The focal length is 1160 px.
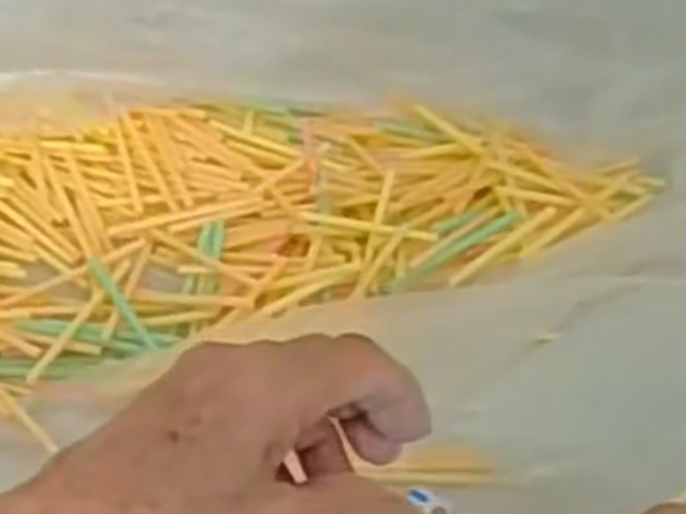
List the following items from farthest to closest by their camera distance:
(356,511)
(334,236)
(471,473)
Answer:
(334,236), (471,473), (356,511)

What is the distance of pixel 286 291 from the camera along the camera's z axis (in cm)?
45.6

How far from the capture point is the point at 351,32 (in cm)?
53.6

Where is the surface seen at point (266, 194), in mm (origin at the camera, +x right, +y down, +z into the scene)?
(-33, -26, 491)

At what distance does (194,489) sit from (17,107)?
0.30 meters

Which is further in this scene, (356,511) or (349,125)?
(349,125)

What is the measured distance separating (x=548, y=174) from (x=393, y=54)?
9.6cm

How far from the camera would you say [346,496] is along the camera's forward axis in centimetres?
32.2

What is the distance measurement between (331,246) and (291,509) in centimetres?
19.2

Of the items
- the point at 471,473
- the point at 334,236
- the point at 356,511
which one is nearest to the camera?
the point at 356,511

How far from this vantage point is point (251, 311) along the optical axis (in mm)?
450

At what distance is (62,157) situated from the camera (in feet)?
1.68

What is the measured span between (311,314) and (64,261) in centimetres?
11.1

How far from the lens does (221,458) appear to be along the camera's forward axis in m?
0.28

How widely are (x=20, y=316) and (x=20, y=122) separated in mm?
107

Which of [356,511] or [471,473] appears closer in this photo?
[356,511]

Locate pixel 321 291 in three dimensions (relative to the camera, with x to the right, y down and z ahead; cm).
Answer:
(-0.9, 1.4, 45.9)

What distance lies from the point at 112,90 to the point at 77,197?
0.06 meters

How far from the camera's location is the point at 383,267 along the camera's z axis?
464mm

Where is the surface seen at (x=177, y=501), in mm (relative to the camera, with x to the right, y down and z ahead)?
(-40, 58, 273)

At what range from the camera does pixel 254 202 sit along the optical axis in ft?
1.61

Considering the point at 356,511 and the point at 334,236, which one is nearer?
the point at 356,511

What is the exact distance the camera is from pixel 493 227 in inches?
19.15
